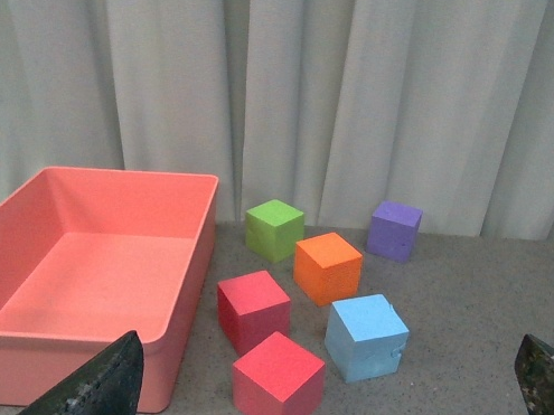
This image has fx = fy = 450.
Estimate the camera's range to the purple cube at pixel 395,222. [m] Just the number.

0.627

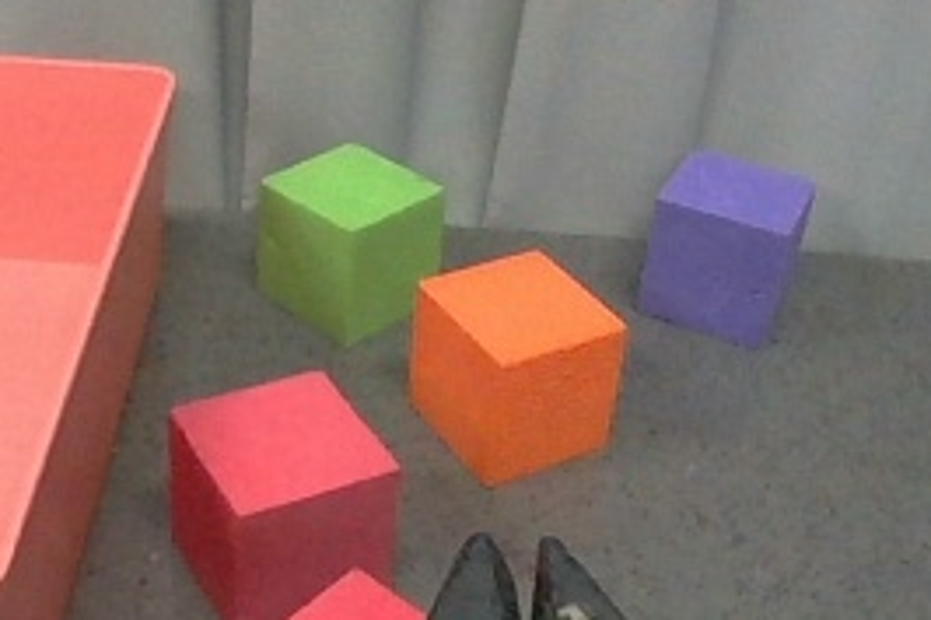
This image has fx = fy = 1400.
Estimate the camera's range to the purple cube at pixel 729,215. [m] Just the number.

0.622

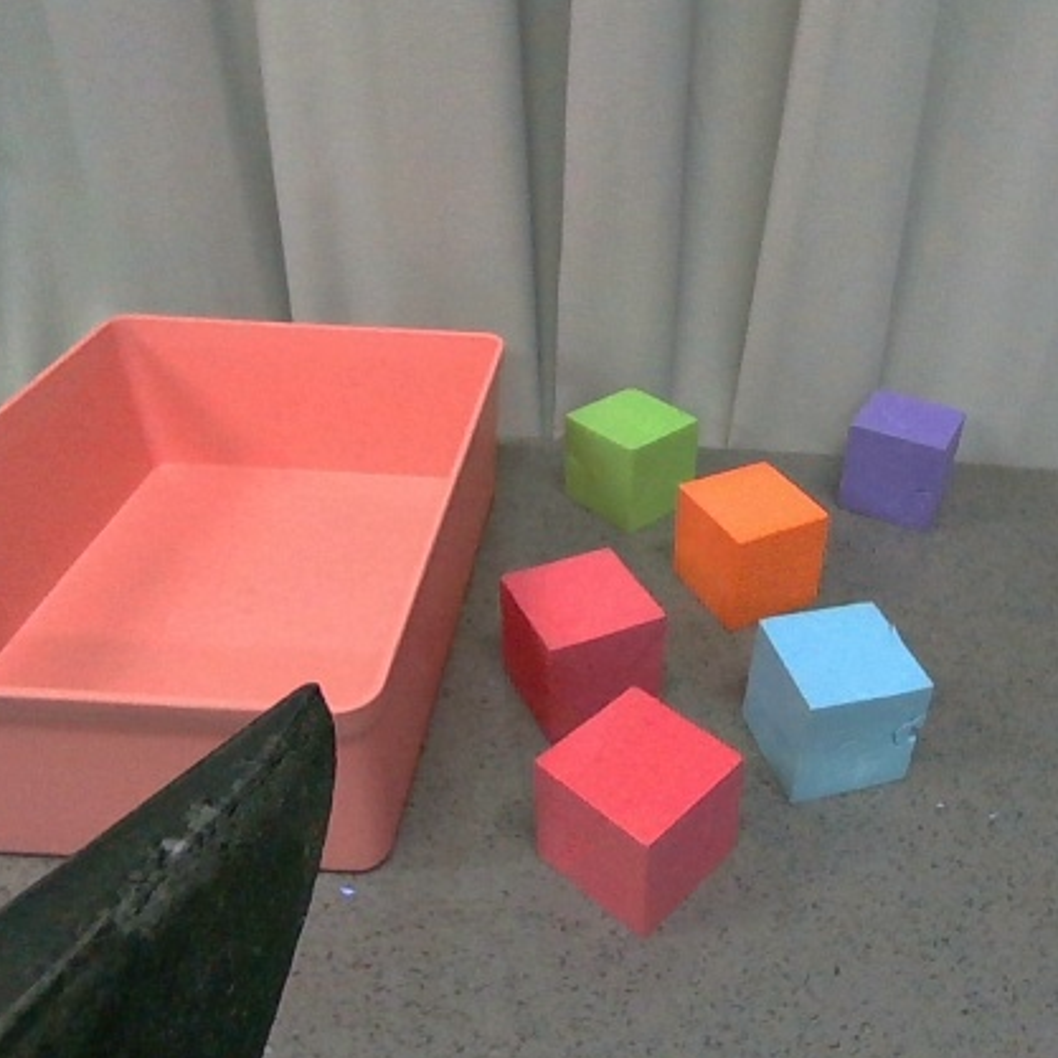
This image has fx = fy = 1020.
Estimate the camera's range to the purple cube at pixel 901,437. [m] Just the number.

0.629

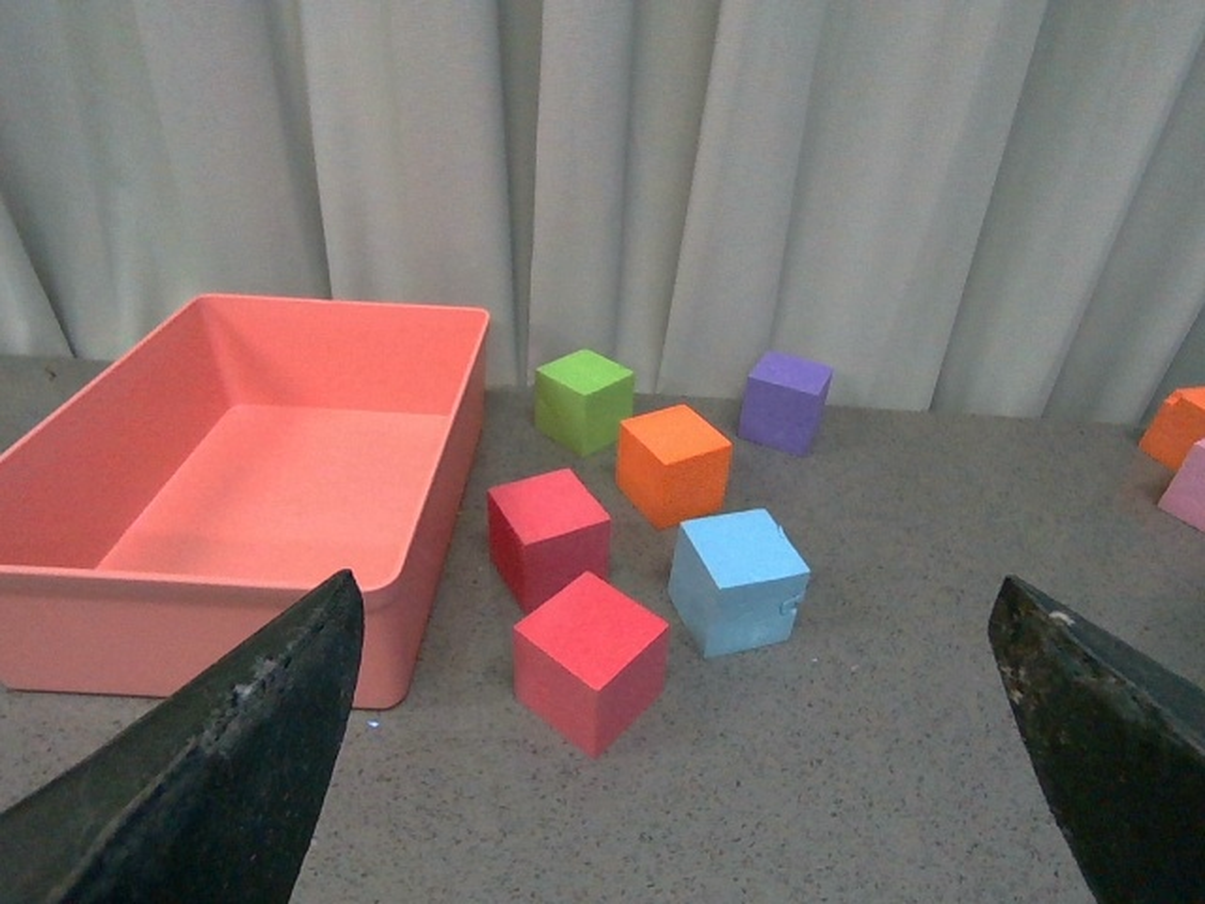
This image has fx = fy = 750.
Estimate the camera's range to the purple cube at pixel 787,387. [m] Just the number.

0.627

